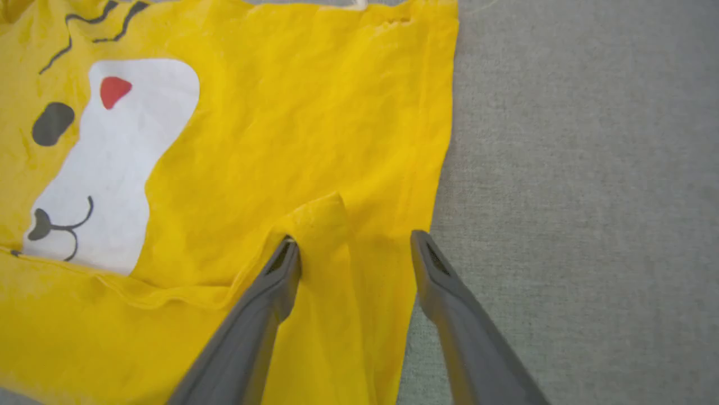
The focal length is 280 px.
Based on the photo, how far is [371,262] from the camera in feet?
0.412

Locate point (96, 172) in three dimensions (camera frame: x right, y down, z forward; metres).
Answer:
(-0.146, -0.016, 0.150)

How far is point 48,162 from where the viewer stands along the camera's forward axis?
0.156 m

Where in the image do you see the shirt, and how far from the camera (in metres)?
[314, 112], 0.151 metres

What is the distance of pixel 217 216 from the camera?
136mm

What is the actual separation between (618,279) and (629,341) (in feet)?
0.089

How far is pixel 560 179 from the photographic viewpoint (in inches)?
5.39

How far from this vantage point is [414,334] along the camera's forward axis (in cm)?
12.4

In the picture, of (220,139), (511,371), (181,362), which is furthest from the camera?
(220,139)

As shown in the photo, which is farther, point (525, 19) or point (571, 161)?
point (525, 19)

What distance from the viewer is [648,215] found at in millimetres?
130

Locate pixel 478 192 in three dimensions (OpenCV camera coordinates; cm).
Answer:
(6.0, -0.4, 13.7)

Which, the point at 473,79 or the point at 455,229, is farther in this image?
the point at 473,79

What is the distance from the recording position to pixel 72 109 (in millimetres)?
164

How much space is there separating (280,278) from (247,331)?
0.058 ft

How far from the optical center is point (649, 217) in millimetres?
130

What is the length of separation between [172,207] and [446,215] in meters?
0.136

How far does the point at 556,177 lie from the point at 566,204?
0.046 feet
